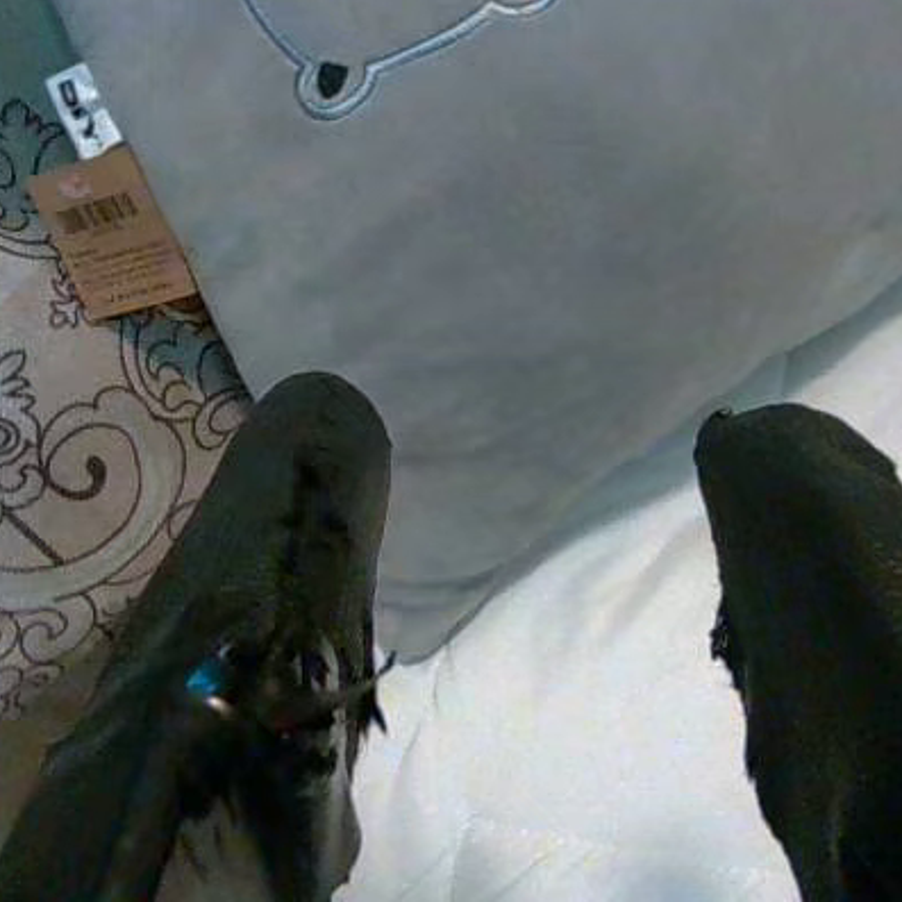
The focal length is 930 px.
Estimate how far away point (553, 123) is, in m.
0.25
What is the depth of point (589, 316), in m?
0.27
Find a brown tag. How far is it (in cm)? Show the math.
Pixel: (117, 232)
Opposite edges: (77, 162), (147, 310)
Size in pixels = sqrt((147 - 77)^2 + (310 - 162)^2) = 164 px
Real size: about 5.1 cm
Distance from the camera = focal length * real size / size in pixels = 930 * 5.1 / 164 = 28.9 cm
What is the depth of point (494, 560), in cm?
29.6
